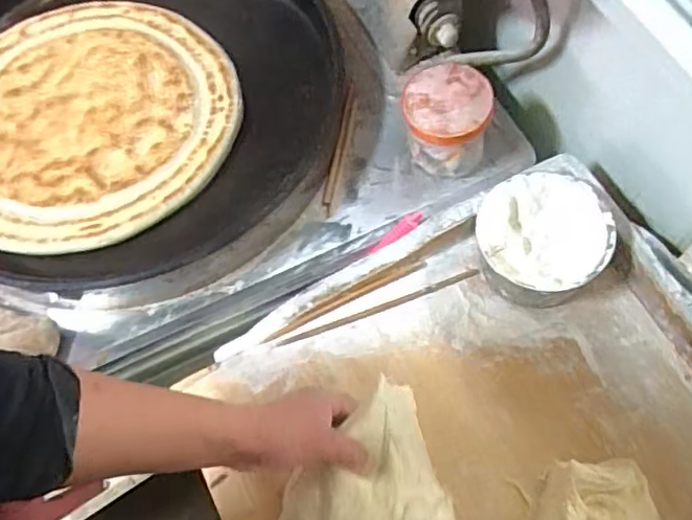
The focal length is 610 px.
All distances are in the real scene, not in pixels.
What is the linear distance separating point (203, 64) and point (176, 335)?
0.35 m

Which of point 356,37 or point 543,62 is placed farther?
point 356,37

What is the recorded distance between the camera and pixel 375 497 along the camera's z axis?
0.50 m

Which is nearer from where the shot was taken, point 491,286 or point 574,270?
point 574,270

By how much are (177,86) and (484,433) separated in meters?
0.56

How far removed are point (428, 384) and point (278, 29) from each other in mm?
544

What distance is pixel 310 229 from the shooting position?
2.390 ft

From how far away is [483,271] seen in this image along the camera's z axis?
663 millimetres

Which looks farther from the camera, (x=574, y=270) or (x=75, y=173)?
(x=75, y=173)

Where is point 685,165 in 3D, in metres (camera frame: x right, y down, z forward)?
(0.322, -0.088, 0.570)

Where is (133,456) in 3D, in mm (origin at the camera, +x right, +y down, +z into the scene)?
(-160, 149, 451)

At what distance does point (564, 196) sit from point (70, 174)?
563 millimetres

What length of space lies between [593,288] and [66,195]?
60.8cm

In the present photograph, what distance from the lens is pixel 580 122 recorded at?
0.72 m

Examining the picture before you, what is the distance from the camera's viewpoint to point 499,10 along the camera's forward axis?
761 mm

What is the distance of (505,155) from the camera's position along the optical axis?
2.410ft

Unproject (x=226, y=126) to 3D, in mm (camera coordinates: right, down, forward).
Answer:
(-144, -159, 756)

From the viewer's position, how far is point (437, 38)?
745mm

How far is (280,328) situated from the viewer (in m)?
0.66

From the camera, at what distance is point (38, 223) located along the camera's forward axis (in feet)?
2.33

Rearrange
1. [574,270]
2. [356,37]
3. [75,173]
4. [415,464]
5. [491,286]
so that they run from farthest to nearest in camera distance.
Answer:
1. [356,37]
2. [75,173]
3. [491,286]
4. [574,270]
5. [415,464]

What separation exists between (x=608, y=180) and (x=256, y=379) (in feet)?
1.51

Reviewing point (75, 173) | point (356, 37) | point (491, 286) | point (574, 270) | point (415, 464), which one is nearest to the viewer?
point (415, 464)
